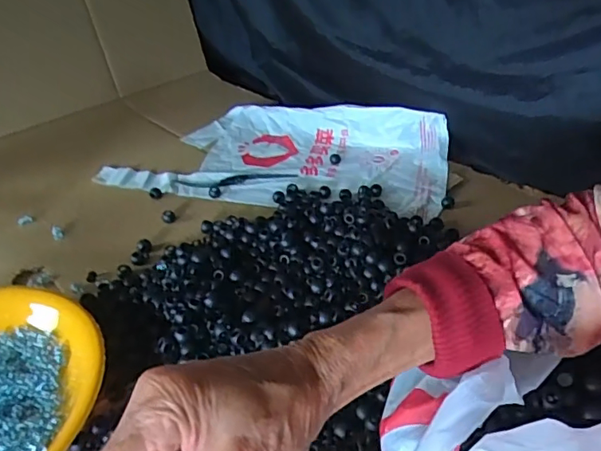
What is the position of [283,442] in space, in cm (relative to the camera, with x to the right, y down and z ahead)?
(-0.7, 8.7, 20.8)

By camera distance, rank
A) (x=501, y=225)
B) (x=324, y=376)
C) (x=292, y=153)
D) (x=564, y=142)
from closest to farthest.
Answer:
(x=324, y=376) → (x=501, y=225) → (x=564, y=142) → (x=292, y=153)

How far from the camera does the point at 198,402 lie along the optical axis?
0.657 feet

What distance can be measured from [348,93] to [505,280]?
23.92 inches

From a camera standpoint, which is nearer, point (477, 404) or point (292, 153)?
point (477, 404)

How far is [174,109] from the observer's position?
94.7 cm

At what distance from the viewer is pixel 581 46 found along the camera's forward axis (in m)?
0.551

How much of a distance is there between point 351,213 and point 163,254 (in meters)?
0.211

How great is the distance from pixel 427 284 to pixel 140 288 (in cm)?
32.9

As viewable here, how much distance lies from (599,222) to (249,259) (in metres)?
0.338

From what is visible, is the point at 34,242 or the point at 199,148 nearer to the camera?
the point at 34,242

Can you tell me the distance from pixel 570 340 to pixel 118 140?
0.720 meters

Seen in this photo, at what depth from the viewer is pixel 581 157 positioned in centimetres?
58.9

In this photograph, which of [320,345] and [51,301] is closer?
[320,345]

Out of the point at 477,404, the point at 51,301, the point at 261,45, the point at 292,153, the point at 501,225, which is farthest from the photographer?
the point at 261,45

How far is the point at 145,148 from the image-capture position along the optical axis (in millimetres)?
827

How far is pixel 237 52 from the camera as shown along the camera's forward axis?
3.203 ft

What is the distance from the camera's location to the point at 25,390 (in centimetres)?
42.0

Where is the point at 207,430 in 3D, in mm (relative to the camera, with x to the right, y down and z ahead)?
(-36, 79, 199)

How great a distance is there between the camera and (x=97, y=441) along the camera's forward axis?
40.0 cm

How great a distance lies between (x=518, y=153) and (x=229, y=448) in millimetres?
564

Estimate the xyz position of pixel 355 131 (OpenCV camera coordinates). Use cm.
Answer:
(8.1, -13.9, 76.5)

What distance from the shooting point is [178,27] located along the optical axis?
40.62 inches
